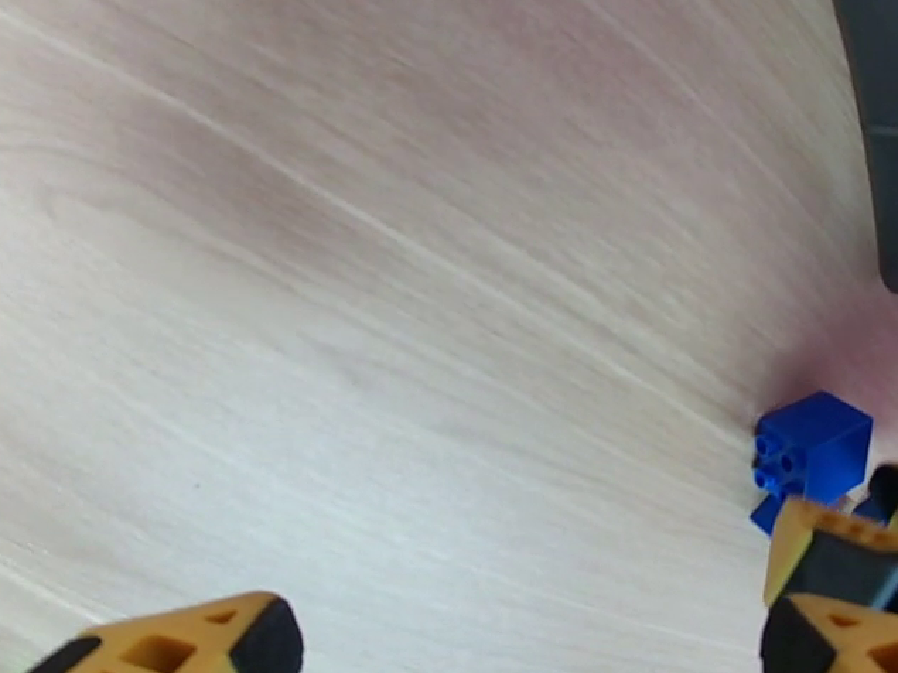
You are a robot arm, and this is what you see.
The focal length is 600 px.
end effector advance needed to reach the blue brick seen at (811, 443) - 10 cm
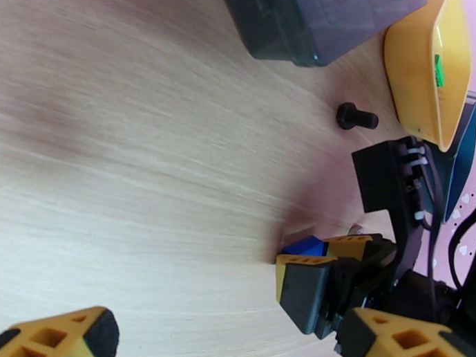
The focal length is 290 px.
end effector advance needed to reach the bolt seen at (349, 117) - 16 cm
